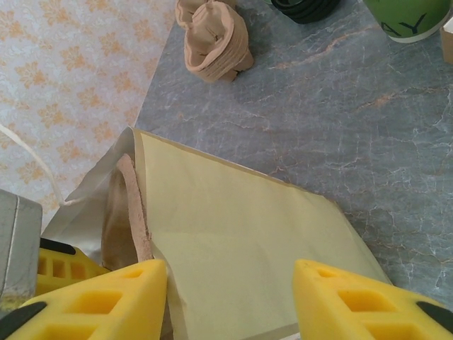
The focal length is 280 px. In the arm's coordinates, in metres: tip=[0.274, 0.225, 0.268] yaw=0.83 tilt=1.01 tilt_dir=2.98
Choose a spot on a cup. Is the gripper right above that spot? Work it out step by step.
Cup: pixel (408, 20)
Spot straight below the gripper: (395, 265)
Offset right in the picture ≈ 0.061 m
Offset up in the picture ≈ 0.231 m
Picture right, in the arm's axes = (cos(yaw), sin(yaw)) = (cos(0.83), sin(0.83)) = (0.675, 0.738)
Picture up, in the arm's axes = (-sin(yaw), cos(yaw)) = (-0.738, 0.675)
Move = offset right * picture right + offset up * picture up = 0.061 * (0.675, 0.738) + 0.231 * (-0.738, 0.675) = (-0.129, 0.201) m
New position = tip + move = (0.274, 0.225) + (-0.129, 0.201) = (0.145, 0.426) m
Distance to move = sqrt((-0.129)^2 + 0.201^2) = 0.239 m
Lined up (within 0.02 m)? 0.239 >= 0.02, so no
